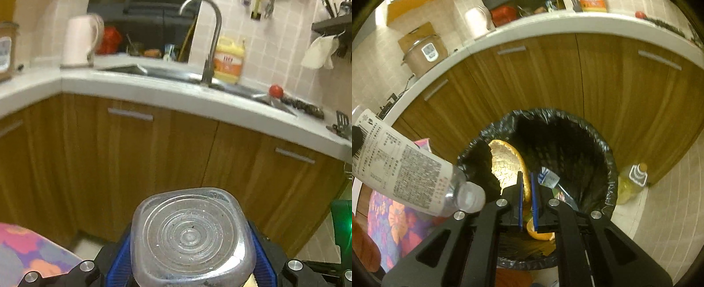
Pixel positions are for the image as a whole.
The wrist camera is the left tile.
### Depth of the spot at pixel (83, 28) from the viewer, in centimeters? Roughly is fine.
roughly 68 centimeters

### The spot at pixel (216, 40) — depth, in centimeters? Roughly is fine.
roughly 81 centimeters

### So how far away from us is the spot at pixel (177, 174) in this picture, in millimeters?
roughly 636 millimeters

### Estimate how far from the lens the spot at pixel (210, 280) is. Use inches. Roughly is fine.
roughly 3 inches

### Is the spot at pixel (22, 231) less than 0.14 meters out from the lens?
nope

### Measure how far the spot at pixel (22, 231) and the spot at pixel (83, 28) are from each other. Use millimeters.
roughly 774 millimeters

